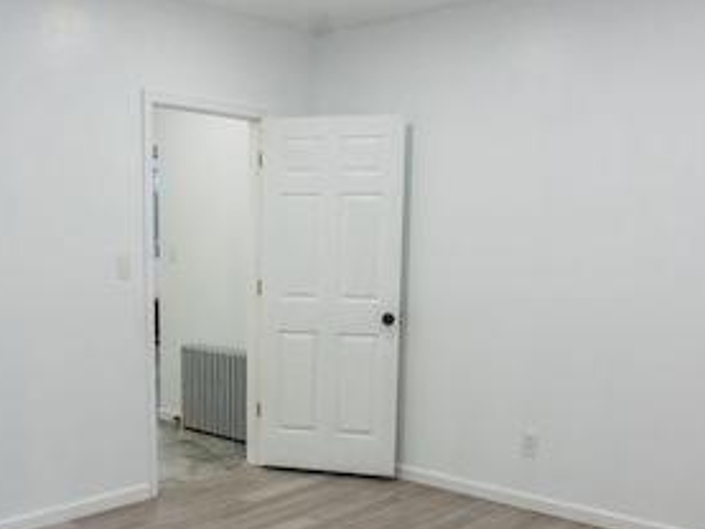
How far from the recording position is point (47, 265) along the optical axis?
12.6 ft

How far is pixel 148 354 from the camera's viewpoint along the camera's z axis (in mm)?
4269

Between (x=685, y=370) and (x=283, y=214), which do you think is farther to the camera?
(x=283, y=214)

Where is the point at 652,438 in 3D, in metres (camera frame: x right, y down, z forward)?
(1.47, 0.88, 4.08)

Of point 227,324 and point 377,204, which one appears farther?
point 227,324

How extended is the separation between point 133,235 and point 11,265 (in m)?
0.72

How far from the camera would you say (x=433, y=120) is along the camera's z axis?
4849 mm

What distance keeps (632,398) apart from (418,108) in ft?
6.61

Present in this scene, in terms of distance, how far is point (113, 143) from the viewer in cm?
413

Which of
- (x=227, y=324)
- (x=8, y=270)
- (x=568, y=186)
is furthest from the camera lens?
(x=227, y=324)

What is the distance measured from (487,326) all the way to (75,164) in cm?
238

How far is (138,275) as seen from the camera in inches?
168

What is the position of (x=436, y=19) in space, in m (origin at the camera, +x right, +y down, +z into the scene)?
(0.44, -1.34, 4.82)

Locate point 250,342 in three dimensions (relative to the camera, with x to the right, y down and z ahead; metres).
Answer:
(-0.66, 0.51, 5.13)

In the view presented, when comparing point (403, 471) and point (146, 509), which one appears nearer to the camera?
point (146, 509)

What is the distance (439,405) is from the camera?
4800 mm

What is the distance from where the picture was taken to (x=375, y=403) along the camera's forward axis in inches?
192

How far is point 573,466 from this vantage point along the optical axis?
4.30 meters

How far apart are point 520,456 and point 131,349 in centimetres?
221

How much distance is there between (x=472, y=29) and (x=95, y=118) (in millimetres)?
2085

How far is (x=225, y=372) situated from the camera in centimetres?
572

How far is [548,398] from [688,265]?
37.6 inches

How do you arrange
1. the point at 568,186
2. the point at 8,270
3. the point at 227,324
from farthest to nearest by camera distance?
the point at 227,324
the point at 568,186
the point at 8,270
